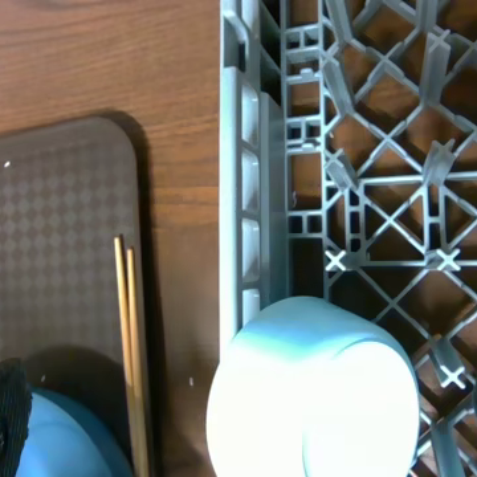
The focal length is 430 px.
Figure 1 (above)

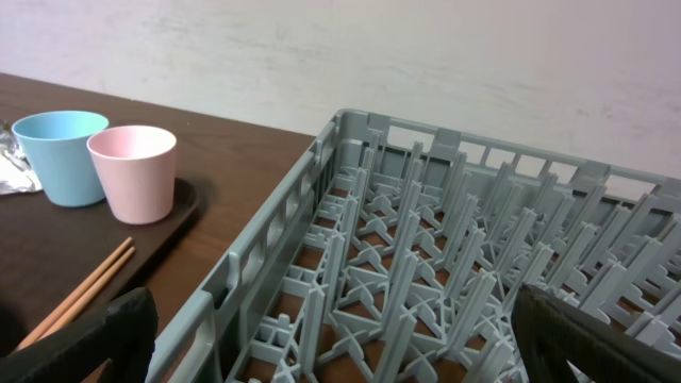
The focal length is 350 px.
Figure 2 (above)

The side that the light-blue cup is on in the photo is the left.
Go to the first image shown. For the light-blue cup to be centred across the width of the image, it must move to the left.
